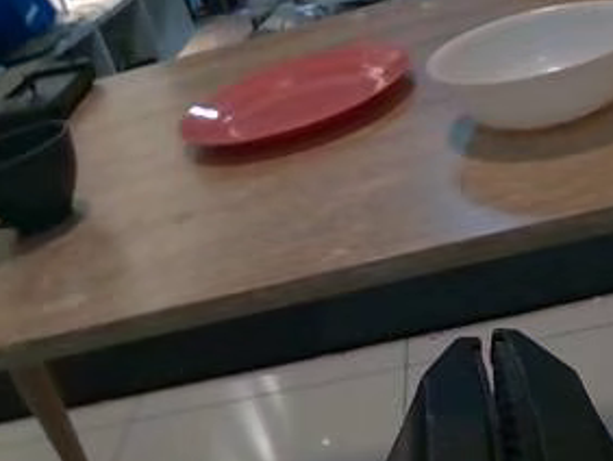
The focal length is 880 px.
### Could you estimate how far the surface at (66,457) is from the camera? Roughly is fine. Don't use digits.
one hundred forty-two centimetres

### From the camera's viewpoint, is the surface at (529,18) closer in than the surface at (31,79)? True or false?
true

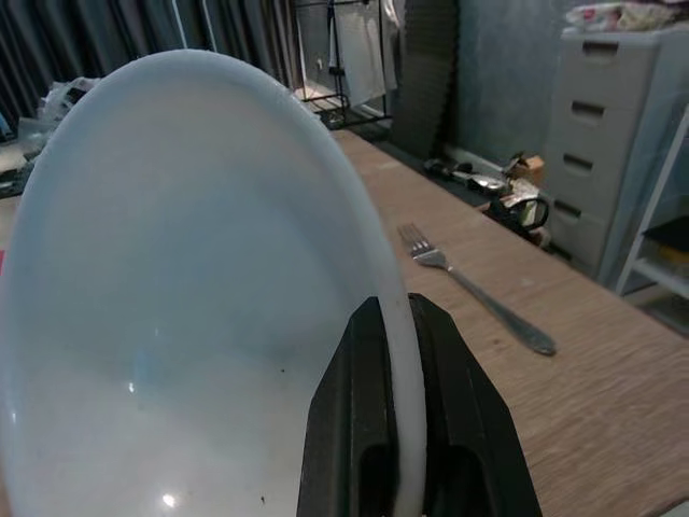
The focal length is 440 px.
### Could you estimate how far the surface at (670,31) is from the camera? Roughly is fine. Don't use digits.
ninety-three centimetres

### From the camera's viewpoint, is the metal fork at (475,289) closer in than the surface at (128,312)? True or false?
false

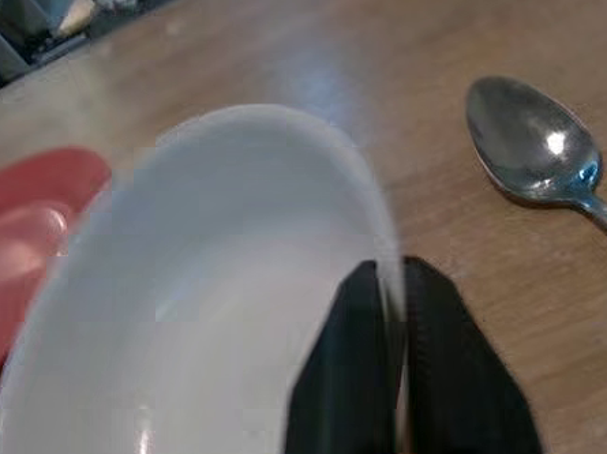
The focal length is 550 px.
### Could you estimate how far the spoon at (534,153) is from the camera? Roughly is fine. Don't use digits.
nineteen centimetres

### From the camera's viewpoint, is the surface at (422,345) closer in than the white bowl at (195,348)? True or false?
true

